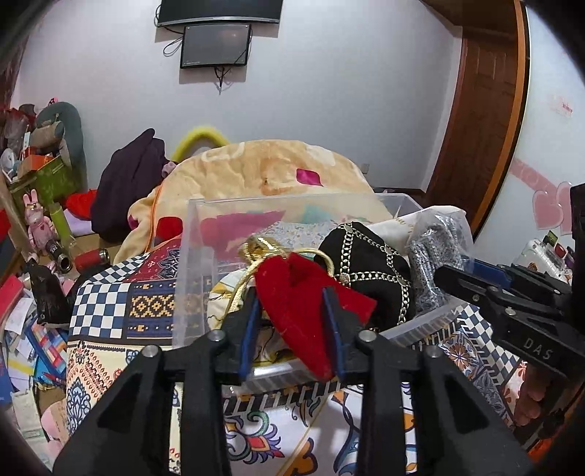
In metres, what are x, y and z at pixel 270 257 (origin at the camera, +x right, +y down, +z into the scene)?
(-0.012, 0.012, 0.124)

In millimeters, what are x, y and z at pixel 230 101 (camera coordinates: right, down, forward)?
(-391, -839, 1178)

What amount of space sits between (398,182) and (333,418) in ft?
7.439

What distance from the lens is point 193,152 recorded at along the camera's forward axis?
4.218ft

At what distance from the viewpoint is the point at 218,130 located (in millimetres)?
1271

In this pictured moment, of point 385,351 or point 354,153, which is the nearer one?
point 385,351

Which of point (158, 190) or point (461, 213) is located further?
point (158, 190)

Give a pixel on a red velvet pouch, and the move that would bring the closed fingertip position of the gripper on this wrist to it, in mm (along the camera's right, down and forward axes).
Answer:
(303,304), offset (5, -2, -26)

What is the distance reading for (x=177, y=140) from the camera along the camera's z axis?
121.2 centimetres

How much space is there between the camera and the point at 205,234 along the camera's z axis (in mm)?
216

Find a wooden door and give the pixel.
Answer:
(483, 121)

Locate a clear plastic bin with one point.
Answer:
(194, 234)

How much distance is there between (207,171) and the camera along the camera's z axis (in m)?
0.645

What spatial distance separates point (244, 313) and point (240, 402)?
0.102m

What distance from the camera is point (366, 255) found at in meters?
0.170

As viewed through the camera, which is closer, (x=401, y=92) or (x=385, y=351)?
(x=385, y=351)

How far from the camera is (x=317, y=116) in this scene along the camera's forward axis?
4.616 ft

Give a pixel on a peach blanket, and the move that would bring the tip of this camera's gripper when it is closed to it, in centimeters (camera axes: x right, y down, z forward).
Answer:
[263, 172], offset (-9.3, -23.3, 54.4)

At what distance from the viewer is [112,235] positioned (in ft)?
1.841

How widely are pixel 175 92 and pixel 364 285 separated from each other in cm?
146.9

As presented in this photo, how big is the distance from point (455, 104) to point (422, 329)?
2.385 m
